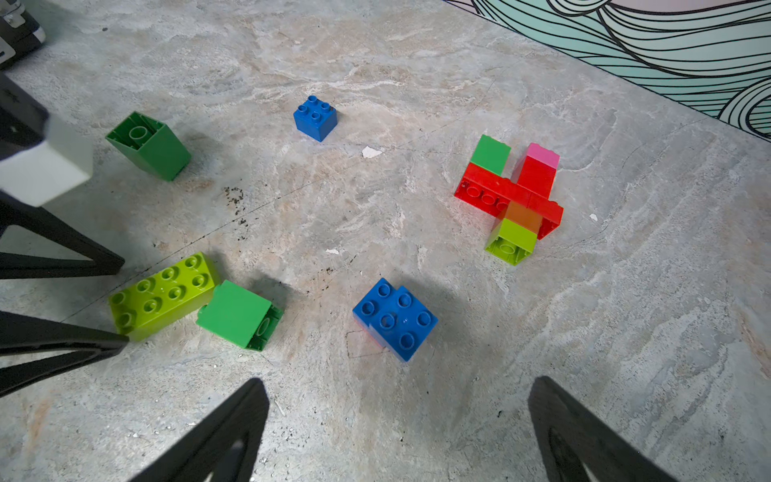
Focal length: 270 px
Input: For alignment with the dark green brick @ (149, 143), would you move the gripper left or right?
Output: Left.
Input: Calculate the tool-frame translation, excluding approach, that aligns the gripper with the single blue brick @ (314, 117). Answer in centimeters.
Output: Left: 8.3 centimeters; up: 6.7 centimeters.
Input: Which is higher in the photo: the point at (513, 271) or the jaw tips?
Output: The point at (513, 271).
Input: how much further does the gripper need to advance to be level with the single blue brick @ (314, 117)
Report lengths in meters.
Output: 0.238 meters.
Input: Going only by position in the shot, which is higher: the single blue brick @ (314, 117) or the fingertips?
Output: The single blue brick @ (314, 117).
